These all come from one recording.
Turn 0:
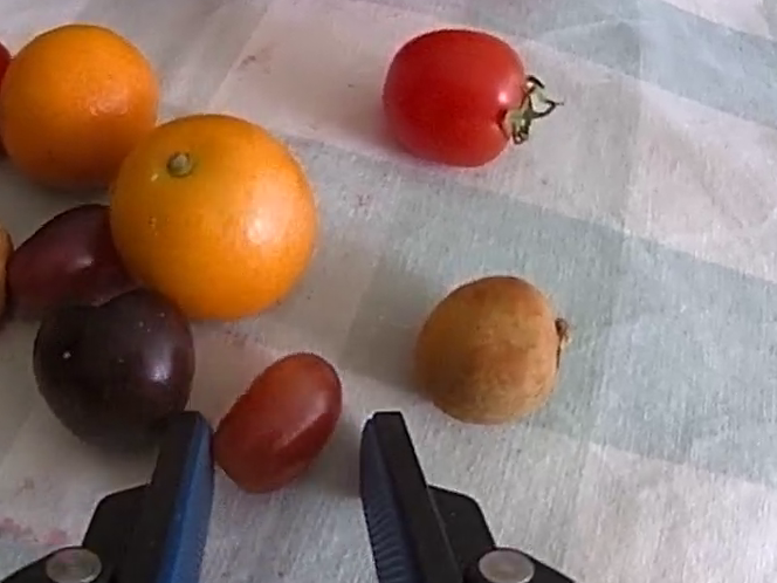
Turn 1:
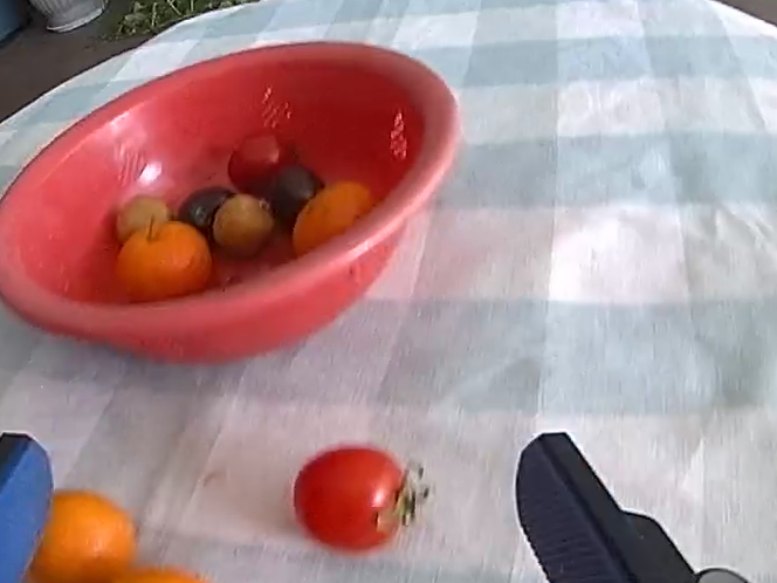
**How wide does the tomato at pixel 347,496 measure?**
0.034 metres.

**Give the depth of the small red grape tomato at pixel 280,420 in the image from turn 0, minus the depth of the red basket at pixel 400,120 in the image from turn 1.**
-0.181 metres.

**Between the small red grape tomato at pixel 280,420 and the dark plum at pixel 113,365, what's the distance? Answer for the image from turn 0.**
0.029 metres.

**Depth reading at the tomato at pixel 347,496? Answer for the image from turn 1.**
0.186 metres.

